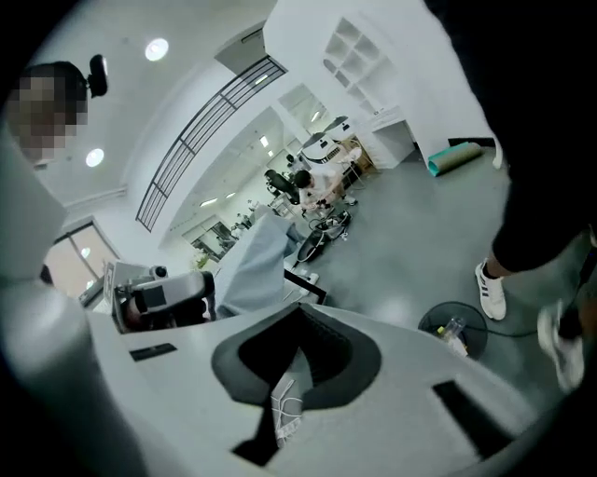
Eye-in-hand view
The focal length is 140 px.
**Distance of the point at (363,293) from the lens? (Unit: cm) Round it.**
87 centimeters

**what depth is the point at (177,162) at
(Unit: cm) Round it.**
273 centimeters

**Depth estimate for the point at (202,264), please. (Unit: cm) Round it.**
85 centimeters

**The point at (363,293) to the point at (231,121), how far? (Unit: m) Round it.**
3.96 meters

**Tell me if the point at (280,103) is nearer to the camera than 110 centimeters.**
No

